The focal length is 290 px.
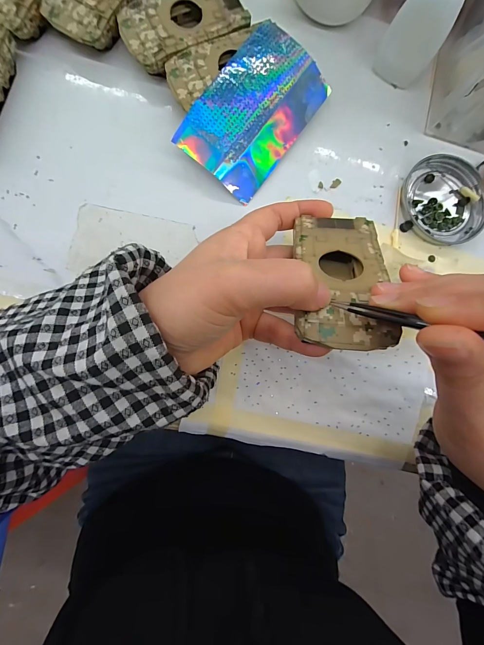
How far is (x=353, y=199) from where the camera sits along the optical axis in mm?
252

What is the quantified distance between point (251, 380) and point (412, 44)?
0.31 m

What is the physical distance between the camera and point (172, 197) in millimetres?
235

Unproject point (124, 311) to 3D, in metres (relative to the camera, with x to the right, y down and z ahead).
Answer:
(-0.049, -0.005, 0.121)

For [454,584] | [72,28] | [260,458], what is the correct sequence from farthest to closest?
[260,458], [454,584], [72,28]

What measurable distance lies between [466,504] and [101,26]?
0.40 meters

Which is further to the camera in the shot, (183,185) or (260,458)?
(260,458)

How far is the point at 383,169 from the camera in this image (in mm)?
258

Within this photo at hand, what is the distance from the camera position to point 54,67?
0.767 feet

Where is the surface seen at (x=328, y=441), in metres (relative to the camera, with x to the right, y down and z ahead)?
(0.069, 0.095, 0.230)

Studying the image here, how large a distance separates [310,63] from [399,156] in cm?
10.8

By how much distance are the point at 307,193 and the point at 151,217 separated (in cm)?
13.2

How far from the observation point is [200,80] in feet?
0.73

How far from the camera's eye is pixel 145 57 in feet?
0.72

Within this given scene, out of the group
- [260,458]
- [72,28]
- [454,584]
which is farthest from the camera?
[260,458]

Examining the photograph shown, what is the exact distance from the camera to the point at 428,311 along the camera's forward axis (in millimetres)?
107

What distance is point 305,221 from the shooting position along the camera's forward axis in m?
0.19

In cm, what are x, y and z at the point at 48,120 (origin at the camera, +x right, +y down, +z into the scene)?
(-15.4, -16.1, 23.0)

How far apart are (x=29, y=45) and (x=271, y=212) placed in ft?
0.81

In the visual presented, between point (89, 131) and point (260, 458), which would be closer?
point (89, 131)

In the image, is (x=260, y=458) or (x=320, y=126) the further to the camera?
(x=260, y=458)

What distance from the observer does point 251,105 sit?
0.739 ft

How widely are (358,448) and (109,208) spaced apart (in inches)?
10.83
